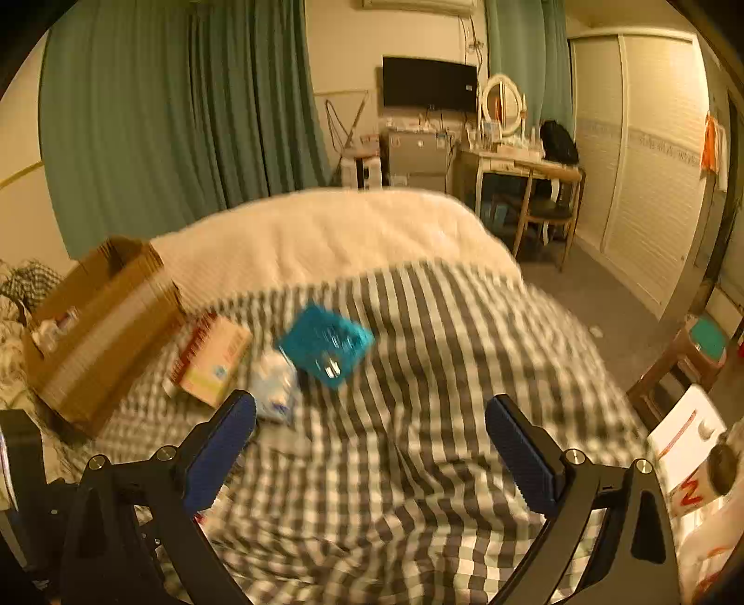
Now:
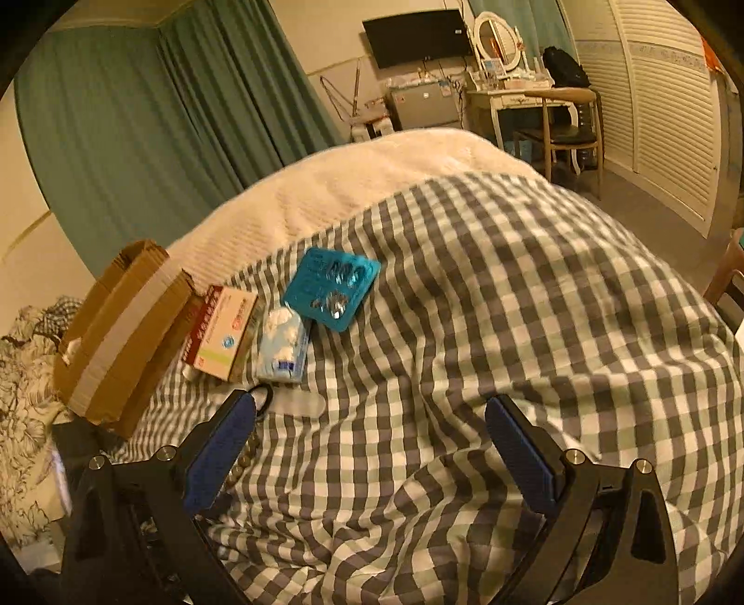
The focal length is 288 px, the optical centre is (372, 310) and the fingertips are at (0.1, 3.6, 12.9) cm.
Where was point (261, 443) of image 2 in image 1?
[246, 469]
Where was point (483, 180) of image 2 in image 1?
[471, 277]
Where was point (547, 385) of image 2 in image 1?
[495, 459]
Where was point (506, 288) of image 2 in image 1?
[476, 384]
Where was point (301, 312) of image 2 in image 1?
[296, 362]
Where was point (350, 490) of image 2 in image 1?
[335, 518]
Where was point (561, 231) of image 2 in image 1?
[525, 347]
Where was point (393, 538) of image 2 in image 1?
[376, 556]
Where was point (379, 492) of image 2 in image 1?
[360, 521]
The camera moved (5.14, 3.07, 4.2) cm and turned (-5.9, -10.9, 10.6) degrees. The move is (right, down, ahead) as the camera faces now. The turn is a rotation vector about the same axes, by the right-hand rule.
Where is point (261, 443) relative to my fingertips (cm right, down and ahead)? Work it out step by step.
In image 1: (246, 469)
Lens distortion: significant, but it mostly cancels in the depth
Corrected for the turn = (246, 469) rotated by (5.9, 10.9, -10.6) degrees = (336, 439)
Parallax in x = 336 - 261 = 75 px
Pixels from centre = 336 - 372 = -36 px
Depth = (focal length * move right - pixels from centre * move ahead) / parallax = (288 * 5.14 - (-36) * 4.2) / 75 = (1480.32 - (-151.2)) / 75 = 1631.52 / 75 = 21.8 cm
Right of the camera ≈ -9.6 cm
Down from the camera ≈ 11.6 cm
Offset = (right, down, depth) - fingertips = (-9.6, 11.6, 21.8) - (0.1, 3.6, 12.9) = (-9.7, 8.0, 8.9) cm
Between the fingers? no
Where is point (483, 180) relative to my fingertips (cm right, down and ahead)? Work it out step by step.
In image 1: (471, 277)
Lens distortion: too large to triangulate
Depth by eye ≈ 21.3 cm
Right of the camera ≈ 9.5 cm
Down from the camera ≈ -11.1 cm
Offset = (right, down, depth) - fingertips = (9.5, -11.1, 21.3) - (0.1, 3.6, 12.9) = (9.4, -14.7, 8.4) cm
Between the fingers? no
